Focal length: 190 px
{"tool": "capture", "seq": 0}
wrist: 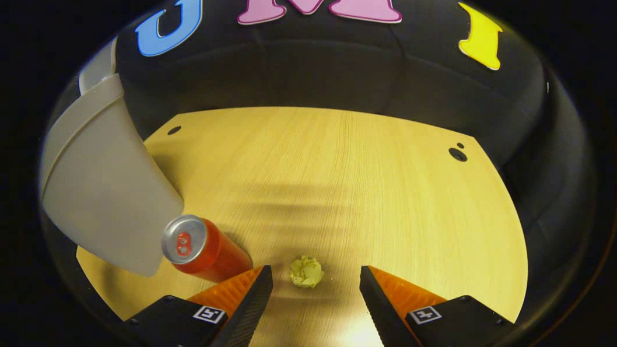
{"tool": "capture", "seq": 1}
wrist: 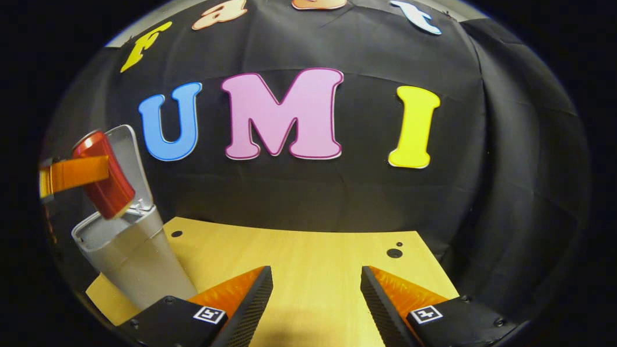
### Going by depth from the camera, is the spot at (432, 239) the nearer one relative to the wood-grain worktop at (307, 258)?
nope

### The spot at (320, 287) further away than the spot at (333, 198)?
nope

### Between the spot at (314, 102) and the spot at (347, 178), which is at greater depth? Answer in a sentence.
Of the spot at (314, 102) and the spot at (347, 178), the camera is farther from the spot at (347, 178).

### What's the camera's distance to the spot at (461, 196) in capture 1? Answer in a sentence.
Relative to the camera, the spot at (461, 196) in capture 1 sits at a depth of 582 millimeters.

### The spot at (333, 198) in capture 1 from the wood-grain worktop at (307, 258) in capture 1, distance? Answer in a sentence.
Measured in 3D, the distance from the spot at (333, 198) in capture 1 to the wood-grain worktop at (307, 258) in capture 1 is 240 millimeters.

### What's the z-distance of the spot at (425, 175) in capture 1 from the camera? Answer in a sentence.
The estimated depth of the spot at (425, 175) in capture 1 from the camera is 566 millimeters.

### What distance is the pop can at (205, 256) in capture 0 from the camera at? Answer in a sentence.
Relative to the camera, the pop can at (205, 256) in capture 0 sits at a depth of 115 millimeters.

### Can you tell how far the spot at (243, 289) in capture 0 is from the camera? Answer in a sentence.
From the lens, the spot at (243, 289) in capture 0 is about 92 millimeters away.

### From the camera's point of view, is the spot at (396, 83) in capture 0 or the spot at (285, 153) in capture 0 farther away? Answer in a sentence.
Looking at the spot at (285, 153) in capture 0 and the spot at (396, 83) in capture 0, the one further back is the spot at (396, 83) in capture 0.

